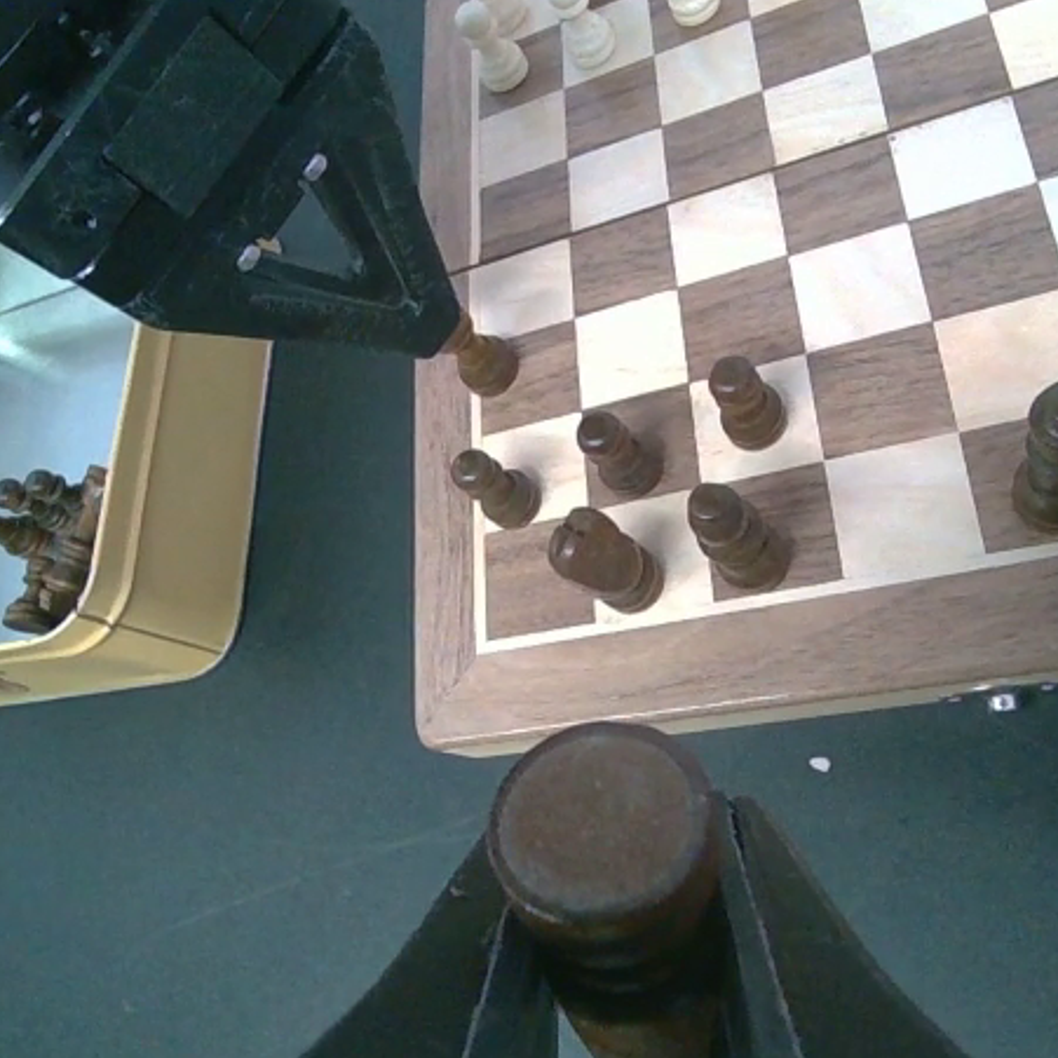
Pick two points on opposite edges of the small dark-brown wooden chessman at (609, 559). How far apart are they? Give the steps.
Physical size: about 1.5 cm
Edge pixels: (588, 587), (628, 535)
Apparent size = sqrt((628 - 588)^2 + (587 - 535)^2) = 66 px
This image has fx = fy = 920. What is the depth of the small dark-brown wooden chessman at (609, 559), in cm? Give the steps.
Distance = focal length * physical size / apparent size = 920 * 1.5 / 66 = 20.9 cm
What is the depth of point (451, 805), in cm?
25.4
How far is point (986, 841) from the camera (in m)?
0.202
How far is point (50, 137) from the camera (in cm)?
13.7
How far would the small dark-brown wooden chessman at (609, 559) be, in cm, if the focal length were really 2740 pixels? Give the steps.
Distance = focal length * physical size / apparent size = 2740 * 1.5 / 66 = 62.3 cm
